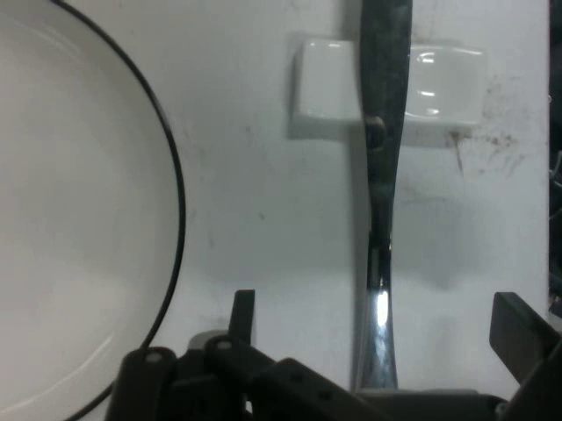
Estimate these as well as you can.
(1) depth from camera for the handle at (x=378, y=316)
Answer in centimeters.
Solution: 22.1 cm
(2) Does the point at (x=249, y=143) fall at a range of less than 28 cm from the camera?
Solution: Yes
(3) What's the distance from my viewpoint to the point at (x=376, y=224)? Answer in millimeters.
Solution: 219 mm
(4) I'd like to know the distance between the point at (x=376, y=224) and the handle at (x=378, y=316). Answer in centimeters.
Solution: 3.9 cm
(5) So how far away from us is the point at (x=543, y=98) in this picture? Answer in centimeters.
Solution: 22.1 cm
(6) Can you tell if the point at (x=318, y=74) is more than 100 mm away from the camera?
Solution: Yes
